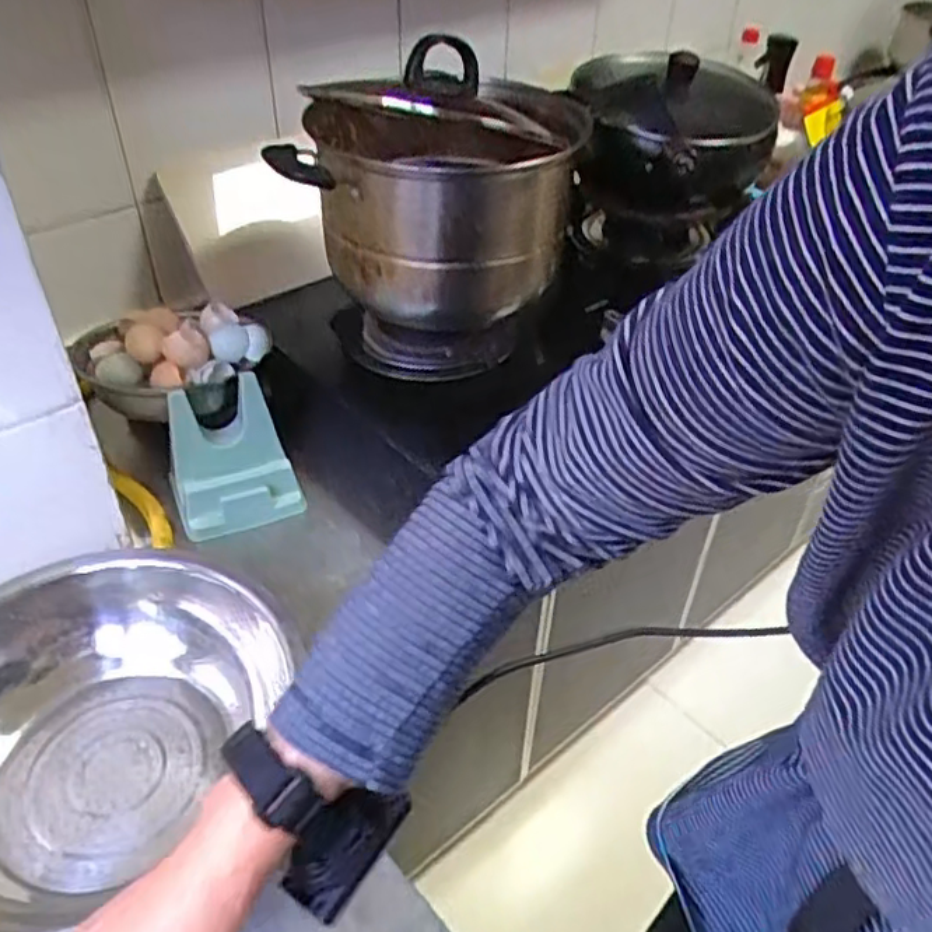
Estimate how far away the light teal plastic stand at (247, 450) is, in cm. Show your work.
Opposite edges: (180, 389), (221, 537)
True size ≈ 15.4 cm
Size in the image = √((221 − 180)² + (537 − 389)²) = 154 px
Focal length ≈ 820 px
Depth = focal length × true size / size in the image = 820 × 15.4 / 154 = 82.0 cm
